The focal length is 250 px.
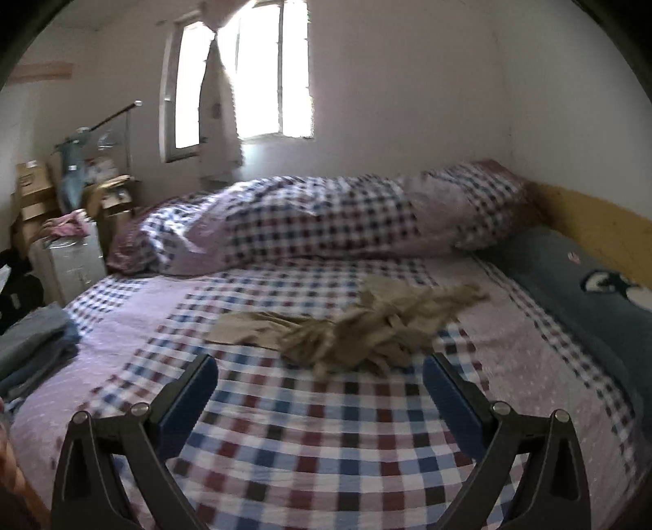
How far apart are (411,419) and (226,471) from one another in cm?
26.2

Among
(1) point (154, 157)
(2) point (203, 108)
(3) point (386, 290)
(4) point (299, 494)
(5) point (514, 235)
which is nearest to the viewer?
(4) point (299, 494)

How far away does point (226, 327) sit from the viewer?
519 mm

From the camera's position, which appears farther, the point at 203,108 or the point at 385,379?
the point at 203,108

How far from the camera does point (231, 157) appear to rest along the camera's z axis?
111.8 centimetres

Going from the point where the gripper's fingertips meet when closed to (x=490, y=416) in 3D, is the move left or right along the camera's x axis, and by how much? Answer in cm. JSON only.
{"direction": "right", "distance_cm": 5.4}

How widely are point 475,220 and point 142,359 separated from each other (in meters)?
1.063

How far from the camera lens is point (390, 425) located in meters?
0.305

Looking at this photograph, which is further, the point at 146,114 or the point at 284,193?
the point at 146,114

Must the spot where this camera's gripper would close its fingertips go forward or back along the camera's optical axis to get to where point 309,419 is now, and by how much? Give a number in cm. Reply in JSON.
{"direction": "forward", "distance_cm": 18.5}

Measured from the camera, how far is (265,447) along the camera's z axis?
0.263 metres

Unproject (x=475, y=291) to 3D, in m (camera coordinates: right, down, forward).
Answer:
(0.423, 0.024, 0.600)

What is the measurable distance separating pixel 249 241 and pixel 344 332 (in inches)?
21.43

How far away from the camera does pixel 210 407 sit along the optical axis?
322 millimetres

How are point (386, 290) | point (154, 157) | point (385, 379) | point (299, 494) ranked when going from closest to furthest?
point (299, 494)
point (385, 379)
point (386, 290)
point (154, 157)

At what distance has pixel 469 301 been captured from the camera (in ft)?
1.869

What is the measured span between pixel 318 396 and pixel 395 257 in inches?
23.67

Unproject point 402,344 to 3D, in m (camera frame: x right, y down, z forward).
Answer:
(0.134, 0.102, 0.393)

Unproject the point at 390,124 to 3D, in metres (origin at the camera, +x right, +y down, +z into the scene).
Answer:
(0.351, -0.808, 1.064)

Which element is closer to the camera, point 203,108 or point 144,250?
point 144,250

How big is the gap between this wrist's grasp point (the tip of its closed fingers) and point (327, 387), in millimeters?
271

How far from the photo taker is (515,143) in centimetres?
95.2

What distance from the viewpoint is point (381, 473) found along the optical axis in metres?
0.228

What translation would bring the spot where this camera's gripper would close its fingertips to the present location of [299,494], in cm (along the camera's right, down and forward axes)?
(-2.5, 19.1, 6.9)

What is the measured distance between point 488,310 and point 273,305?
0.549 m

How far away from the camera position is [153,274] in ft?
2.604

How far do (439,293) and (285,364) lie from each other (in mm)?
400
